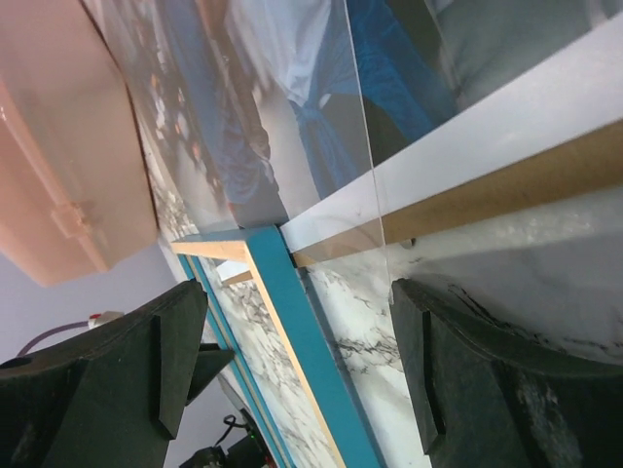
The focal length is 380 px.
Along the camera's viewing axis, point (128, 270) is 858 mm out.
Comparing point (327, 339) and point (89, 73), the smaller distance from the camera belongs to point (327, 339).
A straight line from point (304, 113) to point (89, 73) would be 356 mm long.
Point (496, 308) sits 117 mm from the camera.
